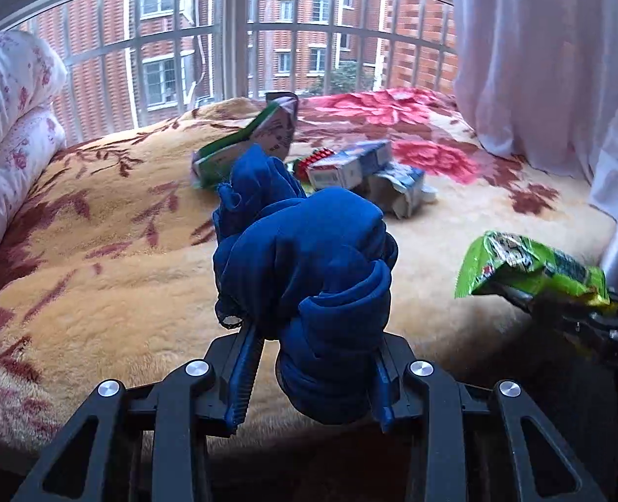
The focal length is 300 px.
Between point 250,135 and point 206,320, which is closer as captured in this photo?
point 206,320

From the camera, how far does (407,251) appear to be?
27.6 centimetres

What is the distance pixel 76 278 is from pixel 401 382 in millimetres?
285

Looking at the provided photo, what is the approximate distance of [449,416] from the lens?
57mm

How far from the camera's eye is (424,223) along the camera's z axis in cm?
33.4

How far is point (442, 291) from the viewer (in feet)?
0.77

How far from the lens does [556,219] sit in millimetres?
337

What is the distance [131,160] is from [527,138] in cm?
89.1

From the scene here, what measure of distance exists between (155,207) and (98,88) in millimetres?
610

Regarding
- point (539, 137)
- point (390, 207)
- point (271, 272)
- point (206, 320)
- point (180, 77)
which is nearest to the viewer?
point (271, 272)

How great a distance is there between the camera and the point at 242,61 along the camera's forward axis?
1.980 ft

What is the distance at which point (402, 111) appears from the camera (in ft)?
2.30

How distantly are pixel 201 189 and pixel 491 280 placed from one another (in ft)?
1.13

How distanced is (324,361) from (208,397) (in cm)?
3.6

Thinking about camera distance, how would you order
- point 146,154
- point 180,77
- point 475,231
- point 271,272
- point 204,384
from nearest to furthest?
point 204,384, point 271,272, point 475,231, point 146,154, point 180,77

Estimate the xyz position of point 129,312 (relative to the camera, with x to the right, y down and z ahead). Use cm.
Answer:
(-13.9, 4.9, 20.2)

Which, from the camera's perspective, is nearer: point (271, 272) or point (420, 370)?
point (420, 370)

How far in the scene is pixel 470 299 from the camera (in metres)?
0.23

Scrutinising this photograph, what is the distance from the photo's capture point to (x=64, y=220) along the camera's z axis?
31.3cm

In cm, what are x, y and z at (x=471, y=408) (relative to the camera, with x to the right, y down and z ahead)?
(4.3, 4.2, 6.3)

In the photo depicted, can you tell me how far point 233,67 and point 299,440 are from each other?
2.394 feet

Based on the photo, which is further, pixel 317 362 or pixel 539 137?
pixel 539 137

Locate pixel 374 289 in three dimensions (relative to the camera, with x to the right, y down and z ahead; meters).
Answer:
(0.019, 0.012, 0.087)
